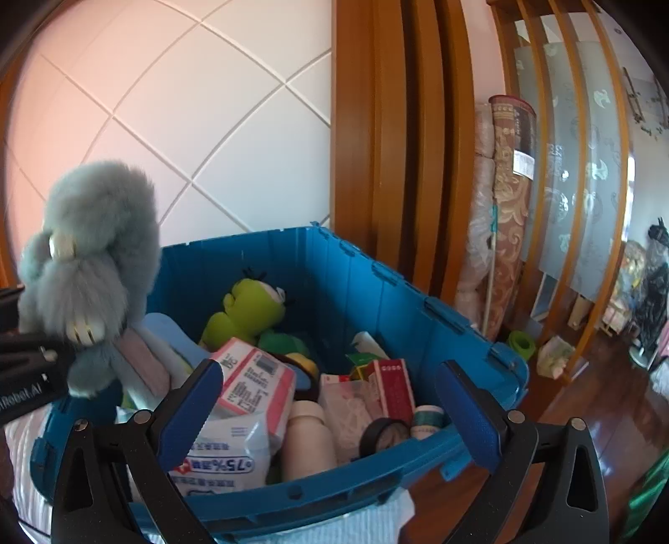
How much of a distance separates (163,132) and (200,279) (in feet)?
1.608

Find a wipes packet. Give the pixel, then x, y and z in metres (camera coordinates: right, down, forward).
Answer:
(222,460), at (-0.066, 0.108, 0.122)

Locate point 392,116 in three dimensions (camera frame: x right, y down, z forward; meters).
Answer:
(0.174, -0.466, 0.582)

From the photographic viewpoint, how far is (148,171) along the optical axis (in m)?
0.595

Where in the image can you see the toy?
(88, 272)

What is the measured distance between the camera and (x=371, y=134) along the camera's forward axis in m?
0.630

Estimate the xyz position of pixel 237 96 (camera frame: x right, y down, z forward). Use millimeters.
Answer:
(-273, -564, 579)

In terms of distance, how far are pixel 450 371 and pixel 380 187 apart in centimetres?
66.5

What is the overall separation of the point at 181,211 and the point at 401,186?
665 mm

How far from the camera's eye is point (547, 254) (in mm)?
857

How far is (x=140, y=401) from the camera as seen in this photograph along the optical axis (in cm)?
12.8

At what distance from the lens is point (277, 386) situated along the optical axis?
0.729ft

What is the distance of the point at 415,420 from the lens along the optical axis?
0.228 meters

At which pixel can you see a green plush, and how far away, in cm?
(247, 310), 53.5 cm

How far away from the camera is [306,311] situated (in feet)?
2.169

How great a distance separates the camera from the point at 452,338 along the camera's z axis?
0.231 meters

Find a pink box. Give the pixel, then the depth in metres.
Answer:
[255, 377], 0.214 metres

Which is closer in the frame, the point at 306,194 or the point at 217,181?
the point at 217,181

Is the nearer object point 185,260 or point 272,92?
point 185,260

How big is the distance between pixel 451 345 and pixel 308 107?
755 millimetres

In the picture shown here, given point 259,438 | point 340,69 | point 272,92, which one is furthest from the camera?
point 272,92
